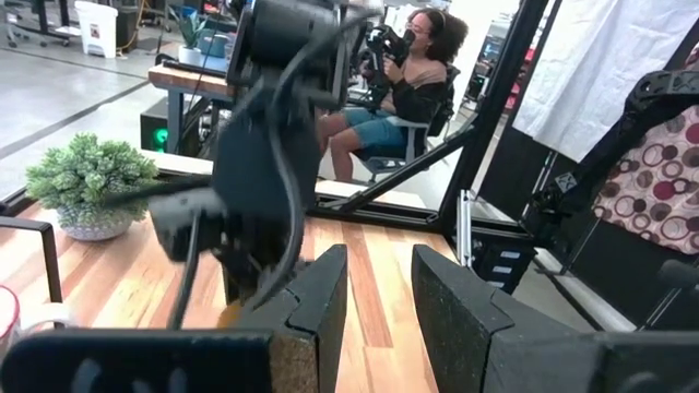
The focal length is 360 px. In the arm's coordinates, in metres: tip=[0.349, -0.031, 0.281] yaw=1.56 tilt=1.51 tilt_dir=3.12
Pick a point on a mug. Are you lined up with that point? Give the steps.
Mug: pixel (20, 321)
Spot straight below the gripper: below the picture
Error right in the picture ≈ -0.195 m
Error up in the picture ≈ 0.079 m
Picture right, in the arm's axes = (cos(yaw), sin(yaw)) = (cos(1.56), sin(1.56)) = (0.011, 1.000)
Picture up, in the arm's axes = (-sin(yaw), cos(yaw)) = (-1.000, 0.011)
Move = error right × picture right + error up × picture up = -0.195 × (0.011, 1.000) + 0.079 × (-1.000, 0.011) = (-0.081, -0.194) m
New position = tip + move = (0.349, -0.031) + (-0.081, -0.194) = (0.268, -0.225) m
Length of the move = √((-0.081)² + (-0.194)²) = 0.210 m
Lined up (within 0.02 m)? 0.210 ≥ 0.02, so no
